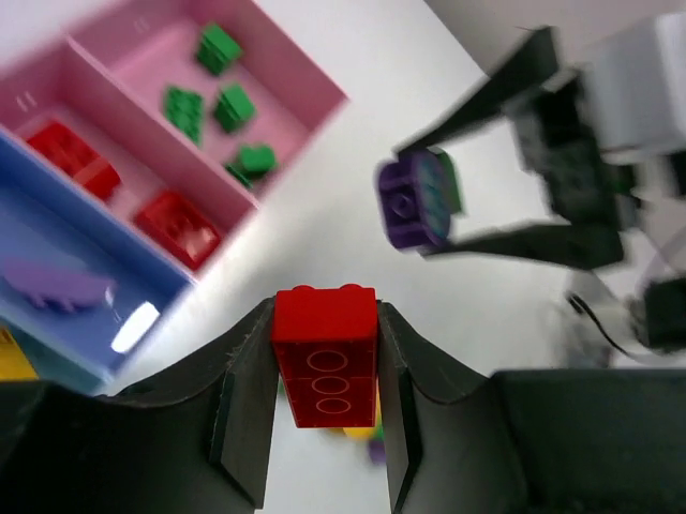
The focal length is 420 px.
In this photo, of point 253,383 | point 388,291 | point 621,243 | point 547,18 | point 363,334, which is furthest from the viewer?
point 547,18

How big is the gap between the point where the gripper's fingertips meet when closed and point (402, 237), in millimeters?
137

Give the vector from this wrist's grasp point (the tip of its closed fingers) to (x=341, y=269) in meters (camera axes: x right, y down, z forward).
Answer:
(0.001, -0.007, 0.271)

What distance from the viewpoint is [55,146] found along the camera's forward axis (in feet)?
0.910

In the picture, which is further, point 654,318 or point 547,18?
point 547,18

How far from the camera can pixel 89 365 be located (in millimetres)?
232

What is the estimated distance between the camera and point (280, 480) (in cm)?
33.9

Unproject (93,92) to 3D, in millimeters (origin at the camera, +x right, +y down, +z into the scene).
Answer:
(-181, -118, 296)

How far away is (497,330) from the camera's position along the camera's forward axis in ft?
1.700

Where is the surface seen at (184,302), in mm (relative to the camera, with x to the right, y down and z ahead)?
(-130, 36, 334)

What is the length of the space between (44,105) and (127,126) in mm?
57

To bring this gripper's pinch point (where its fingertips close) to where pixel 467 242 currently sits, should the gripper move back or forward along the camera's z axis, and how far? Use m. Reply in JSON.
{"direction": "forward", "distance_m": 0.104}

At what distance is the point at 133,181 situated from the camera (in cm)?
33.3

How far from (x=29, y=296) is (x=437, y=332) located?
368 mm

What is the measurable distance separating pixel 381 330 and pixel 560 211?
0.542 feet

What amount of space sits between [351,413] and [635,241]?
0.804m

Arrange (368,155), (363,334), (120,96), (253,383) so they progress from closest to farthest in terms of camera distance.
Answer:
(253,383)
(363,334)
(120,96)
(368,155)

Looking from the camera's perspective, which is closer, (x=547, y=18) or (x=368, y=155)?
(x=368, y=155)

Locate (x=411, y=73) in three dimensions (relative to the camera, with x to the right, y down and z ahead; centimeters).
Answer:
(8.5, -24.4, 55.4)

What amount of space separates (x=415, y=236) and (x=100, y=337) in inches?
9.09

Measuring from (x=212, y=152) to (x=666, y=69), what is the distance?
1.092ft

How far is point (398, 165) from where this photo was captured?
270 millimetres

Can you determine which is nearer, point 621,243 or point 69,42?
point 621,243

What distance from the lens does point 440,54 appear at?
0.598 meters

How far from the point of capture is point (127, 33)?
32.6 cm

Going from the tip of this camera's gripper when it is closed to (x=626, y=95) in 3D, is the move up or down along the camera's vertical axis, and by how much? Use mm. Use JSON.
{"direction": "up", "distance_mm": 71}

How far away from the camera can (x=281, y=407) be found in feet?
1.163
